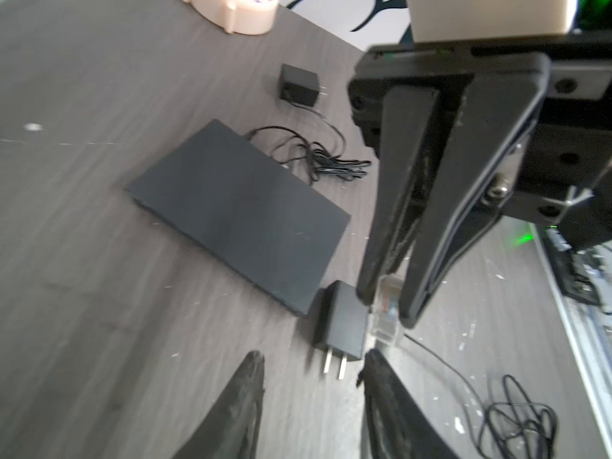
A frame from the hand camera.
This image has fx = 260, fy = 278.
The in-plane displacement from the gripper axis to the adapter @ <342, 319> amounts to 26 mm right and 68 mm down.
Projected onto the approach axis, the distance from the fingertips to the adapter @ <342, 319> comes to 85 mm.
